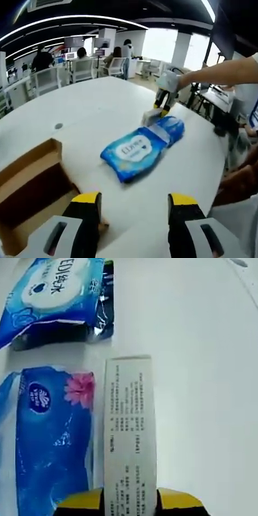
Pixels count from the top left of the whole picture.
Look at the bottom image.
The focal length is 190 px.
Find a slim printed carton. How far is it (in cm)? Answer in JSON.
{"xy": [130, 455], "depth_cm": 9.2}
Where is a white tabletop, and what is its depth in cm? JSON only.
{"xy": [219, 375], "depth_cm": 17.8}
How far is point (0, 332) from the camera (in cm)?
14.6
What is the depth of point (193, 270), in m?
0.229
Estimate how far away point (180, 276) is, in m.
0.222
